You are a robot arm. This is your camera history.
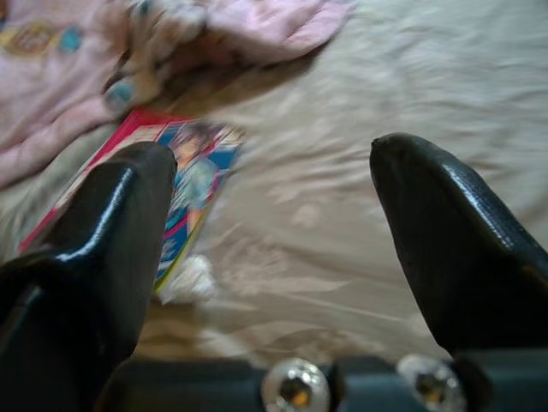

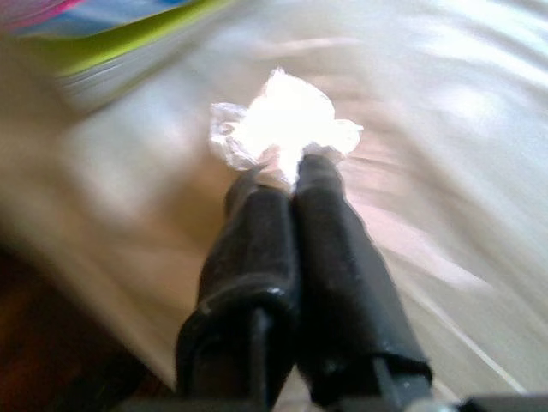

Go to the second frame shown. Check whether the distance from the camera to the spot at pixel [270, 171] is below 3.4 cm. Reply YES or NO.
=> NO
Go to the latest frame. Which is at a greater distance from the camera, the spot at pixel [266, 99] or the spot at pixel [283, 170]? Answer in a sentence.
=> Between the spot at pixel [266, 99] and the spot at pixel [283, 170], the greater distance from the camera belongs to the spot at pixel [266, 99].
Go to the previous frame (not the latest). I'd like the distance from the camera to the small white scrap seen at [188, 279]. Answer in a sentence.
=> Relative to the camera, the small white scrap seen at [188, 279] sits at a depth of 29.1 cm.
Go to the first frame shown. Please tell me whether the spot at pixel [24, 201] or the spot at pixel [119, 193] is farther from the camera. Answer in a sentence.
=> Of the two, the spot at pixel [24, 201] and the spot at pixel [119, 193], the farther is the spot at pixel [24, 201].
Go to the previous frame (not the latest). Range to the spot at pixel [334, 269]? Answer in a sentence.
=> The z-distance from the camera to the spot at pixel [334, 269] is 31.7 cm.
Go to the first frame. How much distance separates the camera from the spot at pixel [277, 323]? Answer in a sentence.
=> The depth of the spot at pixel [277, 323] is 29.1 cm.
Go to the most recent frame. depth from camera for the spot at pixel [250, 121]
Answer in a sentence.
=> The spot at pixel [250, 121] appears at a camera distance of 10.6 cm.
